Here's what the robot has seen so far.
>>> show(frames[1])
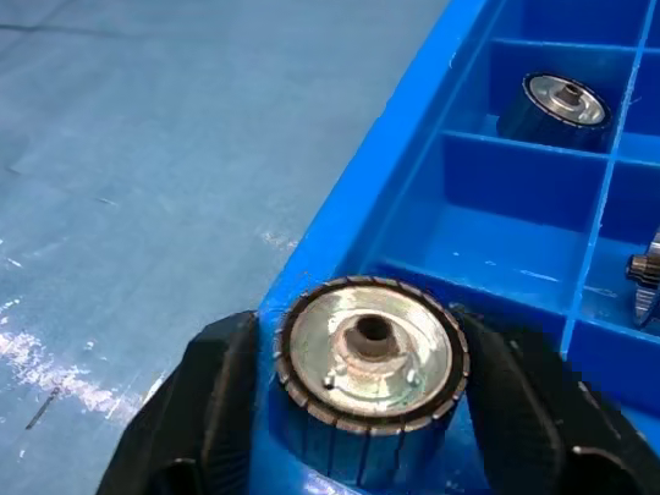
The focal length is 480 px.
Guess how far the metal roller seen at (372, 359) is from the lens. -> 3.6 in.
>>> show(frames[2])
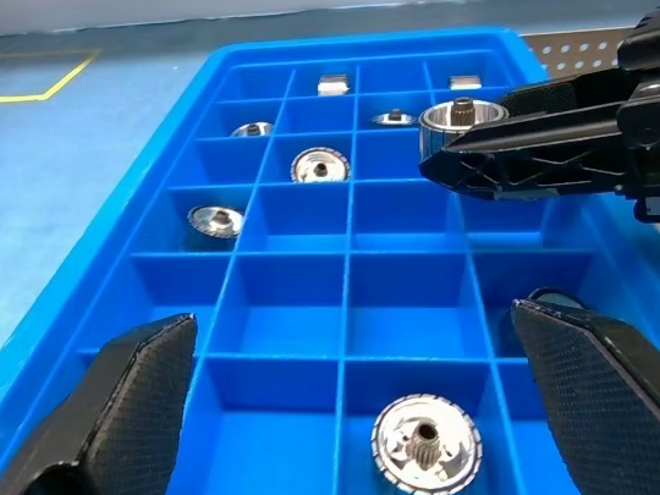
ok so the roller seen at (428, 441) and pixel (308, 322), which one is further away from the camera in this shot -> Pixel (308, 322).
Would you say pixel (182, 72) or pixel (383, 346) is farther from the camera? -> Pixel (182, 72).
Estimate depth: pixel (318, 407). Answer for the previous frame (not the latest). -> 3.3 in.
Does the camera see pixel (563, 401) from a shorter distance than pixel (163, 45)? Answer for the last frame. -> Yes.
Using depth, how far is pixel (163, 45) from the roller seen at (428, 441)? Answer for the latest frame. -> 23.2 in.
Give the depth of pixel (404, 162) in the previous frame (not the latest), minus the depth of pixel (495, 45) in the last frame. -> -8.7 in.
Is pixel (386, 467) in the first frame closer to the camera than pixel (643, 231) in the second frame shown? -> Yes.
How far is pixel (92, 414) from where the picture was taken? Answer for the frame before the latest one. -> 6.5 in.
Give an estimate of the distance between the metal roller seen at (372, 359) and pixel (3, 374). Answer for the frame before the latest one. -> 6.4 in.
